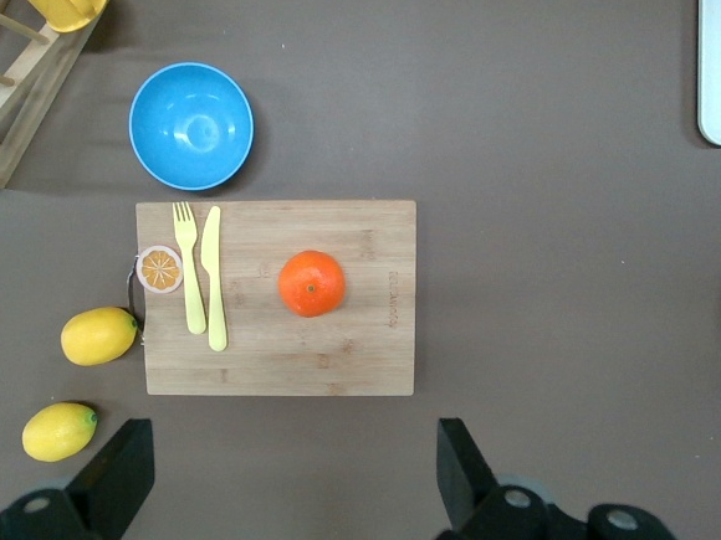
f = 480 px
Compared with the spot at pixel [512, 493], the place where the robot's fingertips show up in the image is higher.
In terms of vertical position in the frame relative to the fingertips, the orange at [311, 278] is further up.
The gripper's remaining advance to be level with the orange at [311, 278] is 34.9 cm.
